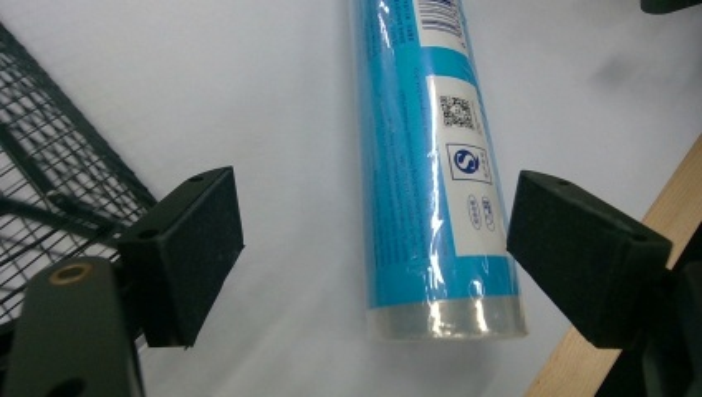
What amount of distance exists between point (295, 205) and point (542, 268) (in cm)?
12.4

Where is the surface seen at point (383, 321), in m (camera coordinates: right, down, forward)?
(0.012, 0.045, 0.131)

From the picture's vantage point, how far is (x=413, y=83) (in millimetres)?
149

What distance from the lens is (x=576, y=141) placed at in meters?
0.203

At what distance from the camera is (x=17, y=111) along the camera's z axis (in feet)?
0.657

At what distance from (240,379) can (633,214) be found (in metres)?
0.215

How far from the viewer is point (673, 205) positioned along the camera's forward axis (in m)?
0.196

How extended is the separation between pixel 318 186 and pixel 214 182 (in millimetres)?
102

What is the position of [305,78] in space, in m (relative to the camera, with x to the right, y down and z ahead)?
(-0.027, -0.072, 0.213)

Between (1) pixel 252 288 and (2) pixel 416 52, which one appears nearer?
(2) pixel 416 52

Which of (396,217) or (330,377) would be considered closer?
(396,217)

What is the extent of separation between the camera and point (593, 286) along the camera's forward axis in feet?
0.250

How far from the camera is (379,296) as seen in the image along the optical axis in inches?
5.29

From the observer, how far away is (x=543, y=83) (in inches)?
8.53

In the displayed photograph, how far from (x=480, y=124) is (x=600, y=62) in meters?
0.138

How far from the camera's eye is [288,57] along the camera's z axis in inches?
8.61

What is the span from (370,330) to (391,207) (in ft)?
0.160

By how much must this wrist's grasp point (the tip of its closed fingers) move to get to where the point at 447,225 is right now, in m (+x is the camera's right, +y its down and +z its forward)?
(0.030, 0.014, 0.021)

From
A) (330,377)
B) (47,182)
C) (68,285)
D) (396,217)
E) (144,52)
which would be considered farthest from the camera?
(144,52)

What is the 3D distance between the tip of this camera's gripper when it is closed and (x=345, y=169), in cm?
8.7

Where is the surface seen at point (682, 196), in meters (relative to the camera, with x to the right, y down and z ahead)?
(0.185, -0.002, 0.199)

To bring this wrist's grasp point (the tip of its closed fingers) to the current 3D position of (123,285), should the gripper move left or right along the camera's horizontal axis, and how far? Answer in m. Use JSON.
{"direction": "left", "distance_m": 0.049}

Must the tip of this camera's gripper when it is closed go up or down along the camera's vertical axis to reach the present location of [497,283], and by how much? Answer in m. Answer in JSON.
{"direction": "down", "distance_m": 0.034}

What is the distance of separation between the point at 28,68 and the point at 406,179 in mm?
234

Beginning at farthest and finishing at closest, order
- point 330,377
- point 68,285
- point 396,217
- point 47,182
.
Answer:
point 47,182 → point 330,377 → point 396,217 → point 68,285

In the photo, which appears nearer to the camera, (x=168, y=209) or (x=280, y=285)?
(x=168, y=209)

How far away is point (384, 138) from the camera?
14.8 cm
